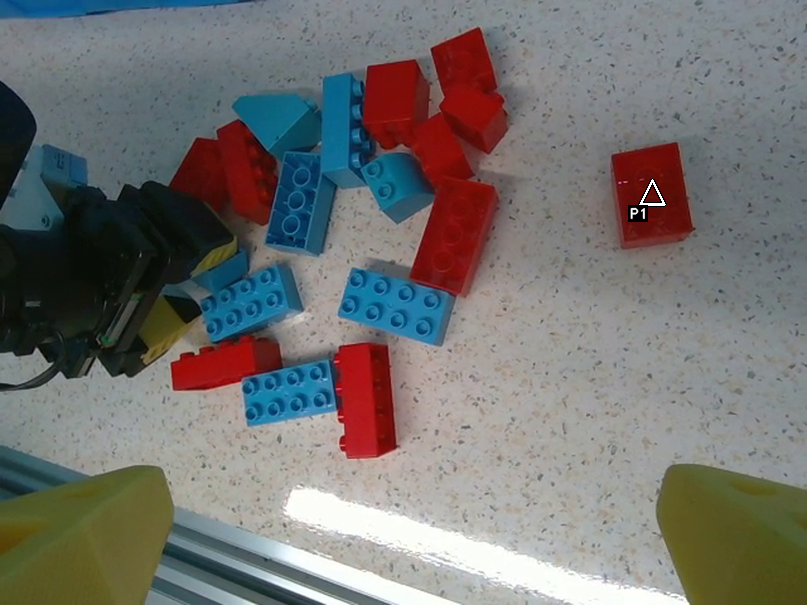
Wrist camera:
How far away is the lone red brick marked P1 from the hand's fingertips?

About 22 cm straight-line.

